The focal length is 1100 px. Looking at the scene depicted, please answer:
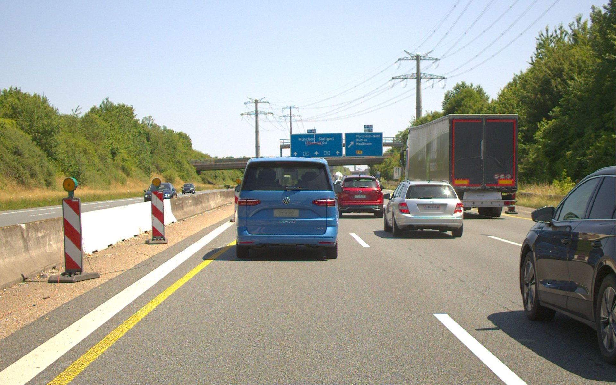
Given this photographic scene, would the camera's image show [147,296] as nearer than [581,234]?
No

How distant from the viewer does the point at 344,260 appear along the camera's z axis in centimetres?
2002

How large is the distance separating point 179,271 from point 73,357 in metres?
8.35

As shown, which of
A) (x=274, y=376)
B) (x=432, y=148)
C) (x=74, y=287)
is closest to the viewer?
(x=274, y=376)

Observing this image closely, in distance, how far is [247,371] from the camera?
857cm

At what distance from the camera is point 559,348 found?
9859mm

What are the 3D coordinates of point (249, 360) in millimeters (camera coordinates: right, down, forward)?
(-473, 1428, 9176)

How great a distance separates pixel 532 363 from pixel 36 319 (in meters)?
5.36

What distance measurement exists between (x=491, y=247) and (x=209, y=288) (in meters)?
10.6

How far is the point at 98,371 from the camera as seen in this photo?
8.55 m

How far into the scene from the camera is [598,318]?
9.31 m

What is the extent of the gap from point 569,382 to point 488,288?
22.6 feet

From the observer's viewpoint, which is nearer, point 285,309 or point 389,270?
point 285,309

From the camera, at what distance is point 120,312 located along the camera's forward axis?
1223cm

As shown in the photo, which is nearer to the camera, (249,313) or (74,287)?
(249,313)

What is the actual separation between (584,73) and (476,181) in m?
42.7

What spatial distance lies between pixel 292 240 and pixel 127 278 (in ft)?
13.4

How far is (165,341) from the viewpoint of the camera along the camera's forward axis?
1012cm

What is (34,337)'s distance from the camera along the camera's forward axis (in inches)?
402

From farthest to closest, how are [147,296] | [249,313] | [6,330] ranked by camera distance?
[147,296] > [249,313] > [6,330]

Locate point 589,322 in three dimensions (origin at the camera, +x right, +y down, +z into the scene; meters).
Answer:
(2.48, 1.16, 9.61)

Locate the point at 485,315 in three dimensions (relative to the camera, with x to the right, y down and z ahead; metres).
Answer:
(1.98, 1.38, 12.09)

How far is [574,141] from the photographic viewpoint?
2709 inches
